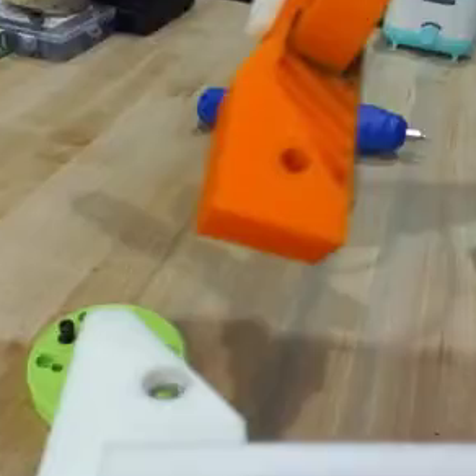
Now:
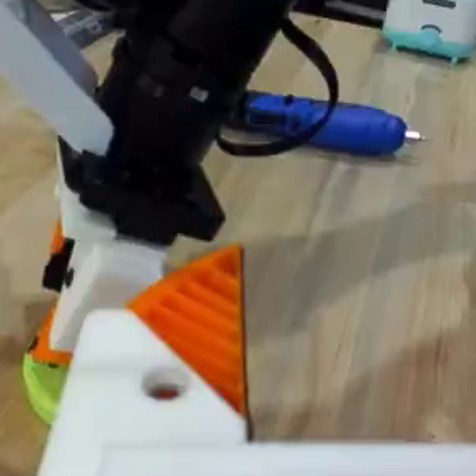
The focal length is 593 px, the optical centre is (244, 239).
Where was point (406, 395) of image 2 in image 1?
[410, 394]
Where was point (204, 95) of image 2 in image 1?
moved
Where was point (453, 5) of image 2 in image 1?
[453, 2]
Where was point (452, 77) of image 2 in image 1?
[453, 75]
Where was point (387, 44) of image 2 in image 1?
[387, 43]
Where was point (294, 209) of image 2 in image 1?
hidden
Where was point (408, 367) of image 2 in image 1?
[411, 366]
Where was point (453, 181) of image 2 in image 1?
[455, 179]
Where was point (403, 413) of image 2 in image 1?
[407, 412]
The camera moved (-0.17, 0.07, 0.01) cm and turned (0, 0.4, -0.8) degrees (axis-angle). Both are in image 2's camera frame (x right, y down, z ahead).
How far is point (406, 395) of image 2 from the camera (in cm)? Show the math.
Same point in image 1: (410, 394)
Lens distortion: small
Corrected for the turn = (410, 394) rotated by (0, -0.4, 0.8) degrees = (403, 396)
Shift in x = 403 - 406 = -3 px, too small to triangulate
Depth by eye ≈ 35.5 cm
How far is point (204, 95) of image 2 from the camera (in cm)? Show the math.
Same point in image 1: it moved, so can't triangulate
Depth by eye ≈ 24.6 cm
